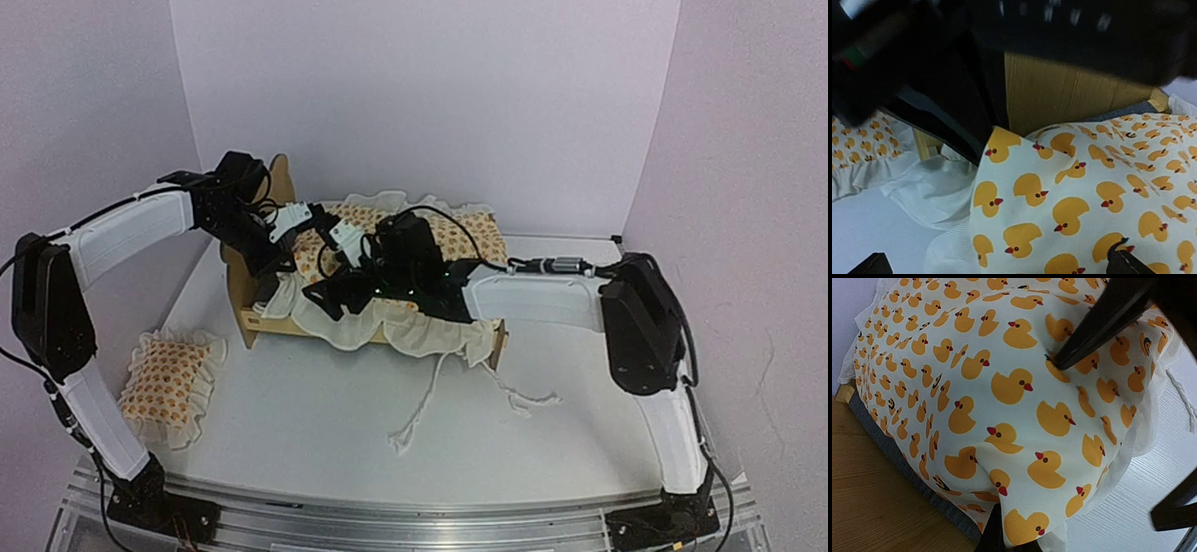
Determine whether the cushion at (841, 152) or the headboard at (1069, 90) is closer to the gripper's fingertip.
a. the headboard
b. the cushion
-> a.
